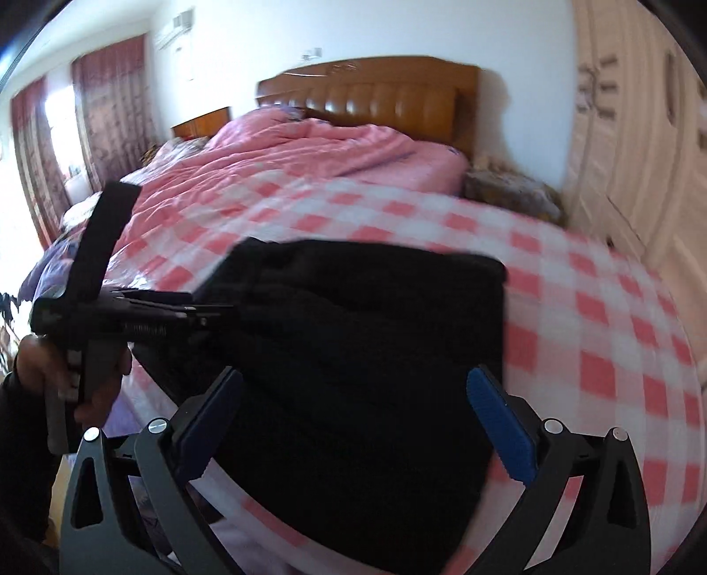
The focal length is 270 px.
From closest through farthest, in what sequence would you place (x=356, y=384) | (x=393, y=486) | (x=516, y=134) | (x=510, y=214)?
1. (x=393, y=486)
2. (x=356, y=384)
3. (x=510, y=214)
4. (x=516, y=134)

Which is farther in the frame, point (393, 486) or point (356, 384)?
point (356, 384)

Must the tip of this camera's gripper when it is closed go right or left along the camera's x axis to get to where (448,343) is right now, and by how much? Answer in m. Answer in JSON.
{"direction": "right", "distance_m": 0.071}

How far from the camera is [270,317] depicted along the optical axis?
21.2 cm

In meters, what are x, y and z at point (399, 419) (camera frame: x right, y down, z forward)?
(0.026, 0.077, 0.151)

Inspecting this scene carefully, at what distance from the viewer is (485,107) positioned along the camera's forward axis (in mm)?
1245

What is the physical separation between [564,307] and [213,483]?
0.424m

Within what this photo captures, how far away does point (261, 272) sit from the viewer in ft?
0.821

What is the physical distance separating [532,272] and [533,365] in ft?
0.534

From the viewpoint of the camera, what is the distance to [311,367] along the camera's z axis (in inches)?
6.96

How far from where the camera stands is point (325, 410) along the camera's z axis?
0.149m

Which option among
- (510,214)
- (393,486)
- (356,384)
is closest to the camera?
(393,486)

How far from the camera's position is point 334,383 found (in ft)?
0.550

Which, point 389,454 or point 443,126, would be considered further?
point 443,126

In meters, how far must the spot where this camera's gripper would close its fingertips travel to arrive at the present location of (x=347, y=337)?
0.068

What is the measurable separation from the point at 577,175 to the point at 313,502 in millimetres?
1605

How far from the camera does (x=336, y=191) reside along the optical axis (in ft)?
1.825

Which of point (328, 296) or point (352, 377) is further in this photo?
point (328, 296)

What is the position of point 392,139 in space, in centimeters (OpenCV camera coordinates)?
(18.3, -77.6, 121.6)

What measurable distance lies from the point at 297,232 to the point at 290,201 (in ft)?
0.516

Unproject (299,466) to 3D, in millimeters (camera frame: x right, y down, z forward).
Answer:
(-31, 95, 125)

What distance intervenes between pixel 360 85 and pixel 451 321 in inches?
72.66

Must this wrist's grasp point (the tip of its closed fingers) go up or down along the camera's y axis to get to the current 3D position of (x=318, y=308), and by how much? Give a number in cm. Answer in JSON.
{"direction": "up", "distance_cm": 2.4}

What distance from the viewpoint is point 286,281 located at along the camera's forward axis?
239 mm

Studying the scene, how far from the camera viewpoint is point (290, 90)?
1.669m

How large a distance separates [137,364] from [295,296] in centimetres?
23.6

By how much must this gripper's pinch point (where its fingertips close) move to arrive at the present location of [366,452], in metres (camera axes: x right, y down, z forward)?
(0.004, 0.052, 0.003)
